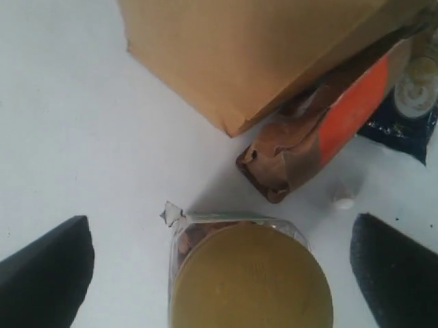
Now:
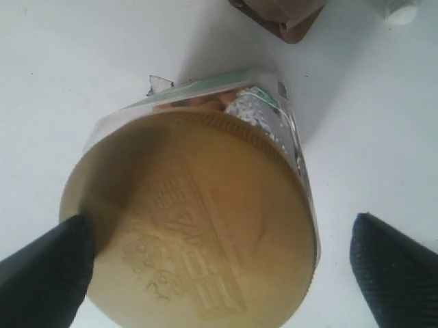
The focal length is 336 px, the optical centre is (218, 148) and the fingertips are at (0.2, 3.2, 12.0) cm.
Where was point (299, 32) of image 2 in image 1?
[280, 197]
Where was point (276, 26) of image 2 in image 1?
[266, 191]
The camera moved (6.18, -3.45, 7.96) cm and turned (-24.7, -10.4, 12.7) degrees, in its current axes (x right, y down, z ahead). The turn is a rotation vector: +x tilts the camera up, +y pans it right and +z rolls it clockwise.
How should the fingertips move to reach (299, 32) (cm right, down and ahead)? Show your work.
Same point in image 1: (280, 197)
Lens distortion: small
With the camera's turn undone = (280, 197) rotated by (24.7, 10.4, -12.7) degrees = (344, 24)
Shift in x = 344 - 299 = 45 px
Pixels from centre = 344 - 218 = 126 px
Depth = (focal length × move right - pixels from centre × move ahead) / shift = (336 × 6.18 - 126 × 7.96) / 45 = (2076.48 - 1002.96) / 45 = 1073.52 / 45 = 23.9 cm
Right of the camera = (x - centre x) × depth / focal length = (299 - 218) × 23.9 / 336 = 5.8 cm
Down from the camera = (y - centre y) × depth / focal length = (32 - 148) × 23.9 / 336 = -8.3 cm
From the fingertips = (right, down, depth) - fingertips = (5.8, -8.3, 23.9) - (0.2, 3.2, 12.0) = (5.6, -11.5, 11.9) cm
Would the fingertips close on that exact spot? no
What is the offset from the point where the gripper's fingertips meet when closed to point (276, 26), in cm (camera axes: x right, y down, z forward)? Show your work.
Same point in image 1: (266, 191)
Lens distortion: small
With the camera's turn undone = (266, 191) rotated by (24.7, 10.4, -12.7) degrees = (327, 21)
Shift in x = 327 - 276 = 51 px
Pixels from centre = 327 - 218 = 109 px
Depth = (focal length × move right - pixels from centre × move ahead) / shift = (336 × 6.18 - 109 × 7.96) / 51 = (2076.48 - 867.64) / 51 = 1208.84 / 51 = 23.7 cm
Right of the camera = (x - centre x) × depth / focal length = (276 - 218) × 23.7 / 336 = 4.1 cm
Down from the camera = (y - centre y) × depth / focal length = (26 - 148) × 23.7 / 336 = -8.6 cm
From the fingertips = (right, down, depth) - fingertips = (4.1, -8.6, 23.7) - (0.2, 3.2, 12.0) = (3.9, -11.8, 11.7) cm
Would the fingertips close on that exact spot? no
